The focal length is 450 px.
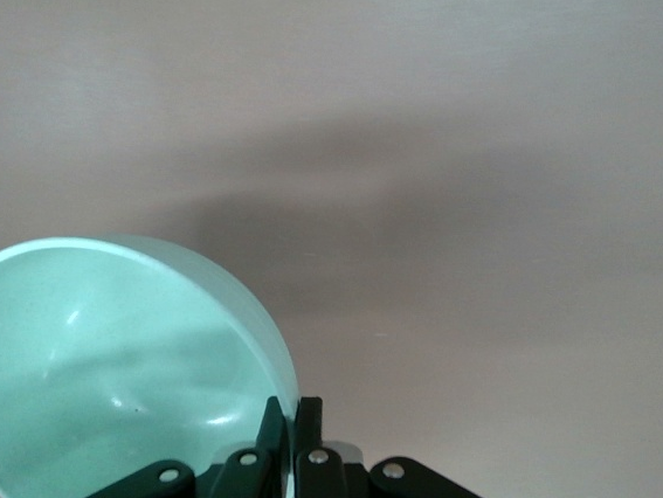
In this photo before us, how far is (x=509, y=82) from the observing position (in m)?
0.258

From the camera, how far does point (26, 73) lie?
0.310m

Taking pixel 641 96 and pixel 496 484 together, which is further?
pixel 496 484

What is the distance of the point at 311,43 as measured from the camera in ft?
0.883

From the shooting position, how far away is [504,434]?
1.149 ft

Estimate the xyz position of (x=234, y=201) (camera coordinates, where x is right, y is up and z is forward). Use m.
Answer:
(-0.068, 0.033, 0.318)

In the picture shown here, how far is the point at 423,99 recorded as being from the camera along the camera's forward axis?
271 millimetres

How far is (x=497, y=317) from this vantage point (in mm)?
315

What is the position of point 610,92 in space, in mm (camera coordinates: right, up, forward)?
(154, 86, 251)

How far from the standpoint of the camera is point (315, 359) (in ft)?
1.164

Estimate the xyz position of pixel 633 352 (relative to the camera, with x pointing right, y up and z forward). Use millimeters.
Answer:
(206, -71, 308)

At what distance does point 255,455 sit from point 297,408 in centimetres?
3.5

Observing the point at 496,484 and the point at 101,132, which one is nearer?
the point at 101,132

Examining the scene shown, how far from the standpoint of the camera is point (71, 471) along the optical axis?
18.7 centimetres

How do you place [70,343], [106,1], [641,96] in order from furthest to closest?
[106,1] → [641,96] → [70,343]

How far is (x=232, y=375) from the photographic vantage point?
200 millimetres

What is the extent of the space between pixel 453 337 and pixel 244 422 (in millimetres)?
178

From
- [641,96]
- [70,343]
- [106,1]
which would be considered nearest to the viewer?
[70,343]

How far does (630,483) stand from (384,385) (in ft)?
0.659

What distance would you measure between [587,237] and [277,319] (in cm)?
22.0

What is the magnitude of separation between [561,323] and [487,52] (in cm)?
18.5

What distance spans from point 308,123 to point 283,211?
0.205 ft

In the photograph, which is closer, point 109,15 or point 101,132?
point 109,15
